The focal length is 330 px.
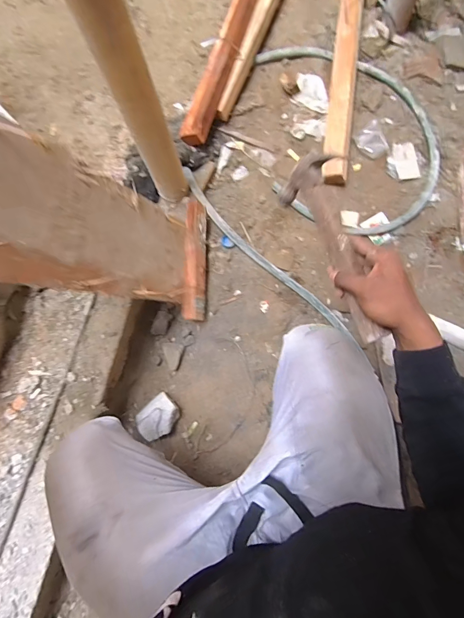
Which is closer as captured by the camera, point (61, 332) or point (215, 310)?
point (61, 332)

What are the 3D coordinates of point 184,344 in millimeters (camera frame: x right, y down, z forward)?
(-118, 88, 824)

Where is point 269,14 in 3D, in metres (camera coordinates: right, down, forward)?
(0.110, -0.867, 0.943)

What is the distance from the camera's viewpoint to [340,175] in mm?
850

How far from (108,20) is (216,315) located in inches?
23.21

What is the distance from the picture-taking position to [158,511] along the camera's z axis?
0.479 m

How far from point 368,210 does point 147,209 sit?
0.584 m

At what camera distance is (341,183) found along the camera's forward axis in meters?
0.859

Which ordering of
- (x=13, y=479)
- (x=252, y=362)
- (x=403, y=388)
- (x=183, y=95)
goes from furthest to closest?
(x=183, y=95), (x=252, y=362), (x=13, y=479), (x=403, y=388)

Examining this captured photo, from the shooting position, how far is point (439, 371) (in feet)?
1.284

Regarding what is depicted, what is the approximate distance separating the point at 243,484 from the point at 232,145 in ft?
2.672

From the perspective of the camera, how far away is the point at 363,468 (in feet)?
1.522

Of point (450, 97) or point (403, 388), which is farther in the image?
point (450, 97)

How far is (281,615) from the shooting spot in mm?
205

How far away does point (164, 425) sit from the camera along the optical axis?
0.761 meters

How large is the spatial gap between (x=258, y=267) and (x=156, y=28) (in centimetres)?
81.9

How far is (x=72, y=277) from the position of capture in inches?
19.26

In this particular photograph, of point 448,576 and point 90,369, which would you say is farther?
point 90,369

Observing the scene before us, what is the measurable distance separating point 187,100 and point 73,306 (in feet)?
2.175

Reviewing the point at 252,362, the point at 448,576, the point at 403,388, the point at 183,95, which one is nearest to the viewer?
the point at 448,576

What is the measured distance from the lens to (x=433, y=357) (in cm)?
39.4

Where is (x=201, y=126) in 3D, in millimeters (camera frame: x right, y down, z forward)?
(-76, -465, 824)

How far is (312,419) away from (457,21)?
52.27 inches
